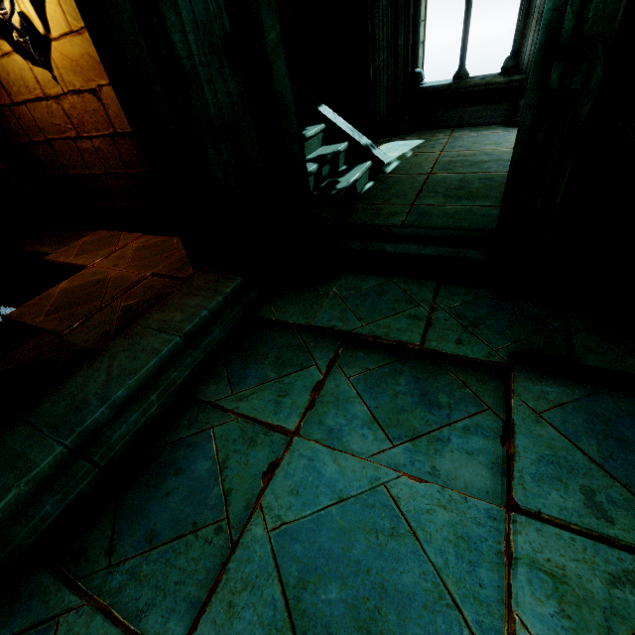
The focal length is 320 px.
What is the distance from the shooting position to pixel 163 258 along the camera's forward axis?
343 cm

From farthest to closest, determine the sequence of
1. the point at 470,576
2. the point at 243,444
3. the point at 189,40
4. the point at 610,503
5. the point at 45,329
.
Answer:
the point at 45,329 → the point at 189,40 → the point at 243,444 → the point at 610,503 → the point at 470,576

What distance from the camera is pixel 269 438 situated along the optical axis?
172cm

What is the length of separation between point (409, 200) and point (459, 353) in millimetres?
2284

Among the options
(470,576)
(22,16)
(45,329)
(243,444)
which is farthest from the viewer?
(22,16)

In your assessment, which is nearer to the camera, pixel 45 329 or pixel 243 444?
pixel 243 444

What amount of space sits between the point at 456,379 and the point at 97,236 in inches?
184

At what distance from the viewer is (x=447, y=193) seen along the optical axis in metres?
3.61

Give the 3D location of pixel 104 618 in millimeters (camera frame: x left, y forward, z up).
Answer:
(789, 1178, -1117)

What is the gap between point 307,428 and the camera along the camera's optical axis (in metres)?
1.73

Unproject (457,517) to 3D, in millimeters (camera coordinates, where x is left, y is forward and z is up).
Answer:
(-571, 1291, -813)

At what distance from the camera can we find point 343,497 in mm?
1410

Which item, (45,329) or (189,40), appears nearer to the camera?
(189,40)

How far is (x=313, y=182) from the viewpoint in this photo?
360 cm

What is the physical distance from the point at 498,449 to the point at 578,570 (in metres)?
0.48

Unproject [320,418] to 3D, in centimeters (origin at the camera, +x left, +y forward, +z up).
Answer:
(-2, 177, -56)

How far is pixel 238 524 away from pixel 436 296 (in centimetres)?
193

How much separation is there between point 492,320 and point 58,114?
4.69 m

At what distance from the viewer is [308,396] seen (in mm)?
1863

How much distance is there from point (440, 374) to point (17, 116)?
5.29 m

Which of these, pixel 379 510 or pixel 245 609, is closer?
pixel 245 609

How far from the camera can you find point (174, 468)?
1.66m

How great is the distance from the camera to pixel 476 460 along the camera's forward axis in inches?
58.2
